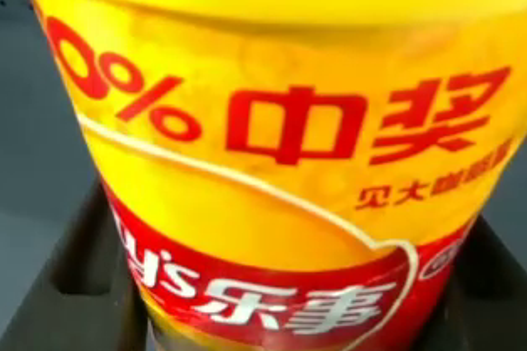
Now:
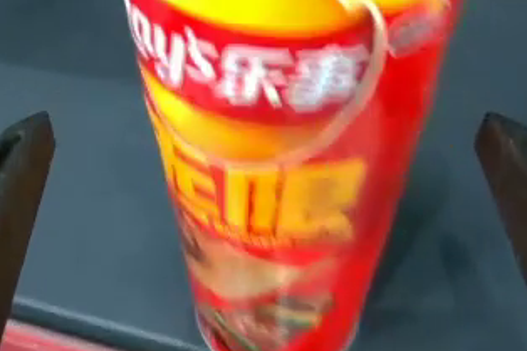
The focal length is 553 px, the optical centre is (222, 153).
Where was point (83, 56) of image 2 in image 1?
[5, 181]
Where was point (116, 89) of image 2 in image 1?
[35, 230]
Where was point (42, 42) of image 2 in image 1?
out of view
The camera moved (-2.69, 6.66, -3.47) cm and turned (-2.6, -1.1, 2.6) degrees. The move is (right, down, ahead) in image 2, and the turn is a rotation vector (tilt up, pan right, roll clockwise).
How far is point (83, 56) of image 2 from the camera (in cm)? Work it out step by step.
In image 1: (5, 181)
Lens distortion: small
With the camera's turn undone = (5, 181) rotated by (2.6, 1.1, -2.6) degrees = (18, 165)
Disparity in y = 165 - 56 = 109 px
Pixels from centre = 165 - 153 = 12 px
Depth = (focal length * move down - pixels from centre * move ahead) / disparity = (553 * 6.66 - 12 * (-3.47)) / 109 = (3682.98 - (-41.64)) / 109 = 3724.62 / 109 = 34.2 cm
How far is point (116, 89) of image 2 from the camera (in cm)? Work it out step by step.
In image 1: (35, 230)
Lens distortion: small
With the camera's turn undone = (35, 230) rotated by (2.6, 1.1, -2.6) degrees = (51, 212)
Disparity in y = 212 - 89 = 123 px
Pixels from centre = 212 - 153 = 59 px
Depth = (focal length * move down - pixels from centre * move ahead) / disparity = (553 * 6.66 - 59 * (-3.47)) / 123 = (3682.98 - (-204.73)) / 123 = 3887.71 / 123 = 31.6 cm
